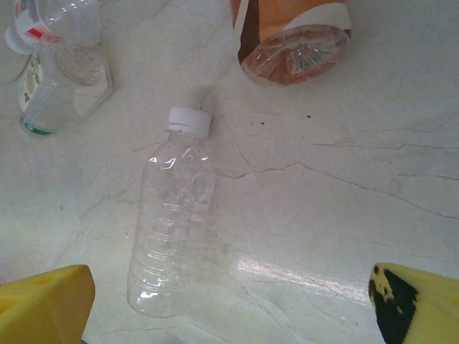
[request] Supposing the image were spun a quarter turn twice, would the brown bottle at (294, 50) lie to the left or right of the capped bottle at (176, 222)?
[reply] Left
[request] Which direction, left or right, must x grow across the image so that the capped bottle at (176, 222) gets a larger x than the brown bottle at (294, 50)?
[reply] Left
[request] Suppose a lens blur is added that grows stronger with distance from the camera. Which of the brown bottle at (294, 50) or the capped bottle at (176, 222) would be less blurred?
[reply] The brown bottle
